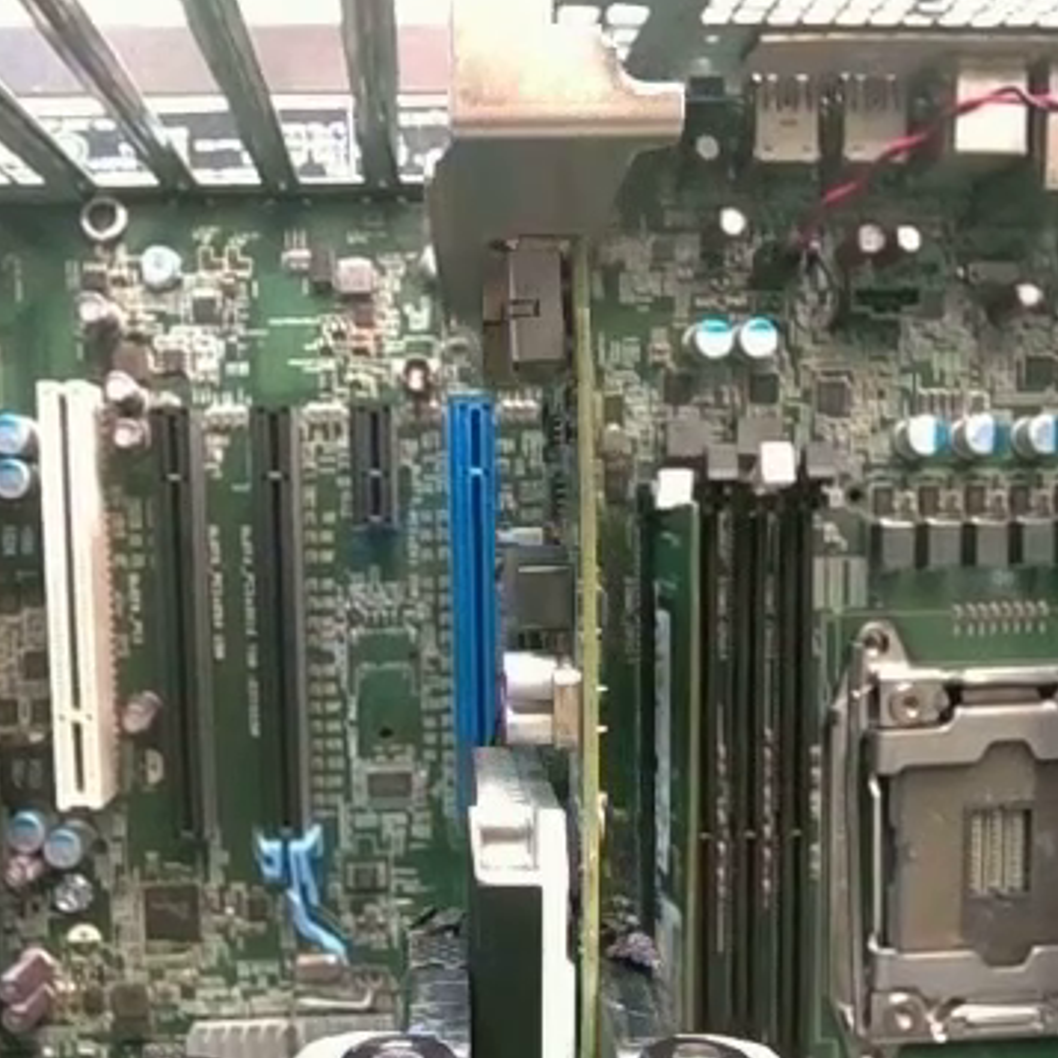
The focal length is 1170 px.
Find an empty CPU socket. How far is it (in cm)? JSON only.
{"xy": [997, 849], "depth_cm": 25.8}
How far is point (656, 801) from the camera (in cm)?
24.5
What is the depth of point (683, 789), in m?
0.231
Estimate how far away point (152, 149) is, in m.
0.213
